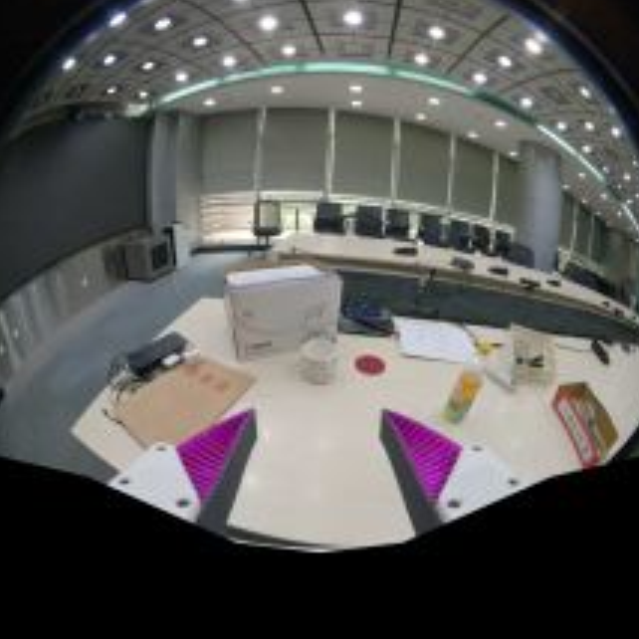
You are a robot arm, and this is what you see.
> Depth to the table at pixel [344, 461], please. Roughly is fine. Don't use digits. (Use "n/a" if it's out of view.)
Forty-six centimetres
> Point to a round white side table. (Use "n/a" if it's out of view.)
n/a
